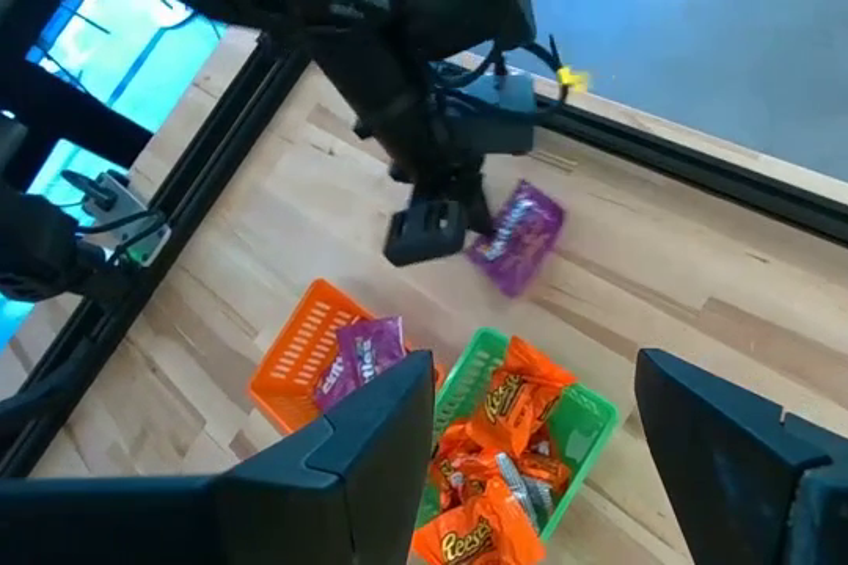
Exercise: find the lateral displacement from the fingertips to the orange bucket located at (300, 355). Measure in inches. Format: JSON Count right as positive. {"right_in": -7.2}
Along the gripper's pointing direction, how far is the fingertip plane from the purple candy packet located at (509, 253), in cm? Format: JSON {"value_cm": 30.3}
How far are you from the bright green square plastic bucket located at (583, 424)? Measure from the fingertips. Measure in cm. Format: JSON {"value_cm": 27.4}
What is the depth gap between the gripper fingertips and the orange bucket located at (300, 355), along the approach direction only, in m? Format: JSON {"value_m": 0.298}
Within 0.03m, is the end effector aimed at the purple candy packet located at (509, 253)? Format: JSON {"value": false}
